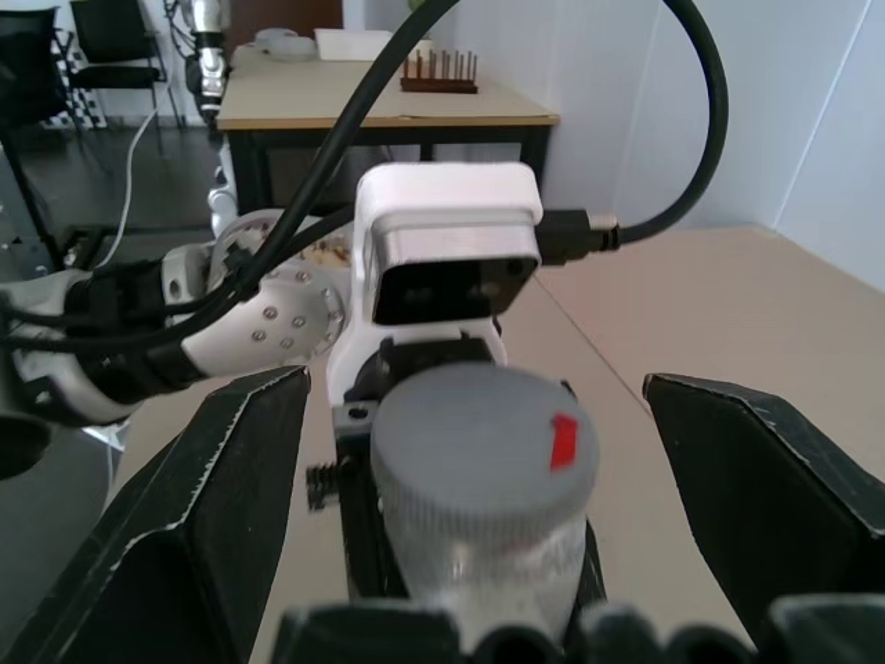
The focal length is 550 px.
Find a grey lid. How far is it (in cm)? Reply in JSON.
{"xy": [465, 432], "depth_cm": 11.0}
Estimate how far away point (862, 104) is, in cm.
62.9
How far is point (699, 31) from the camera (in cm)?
16.2
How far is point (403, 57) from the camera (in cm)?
12.9
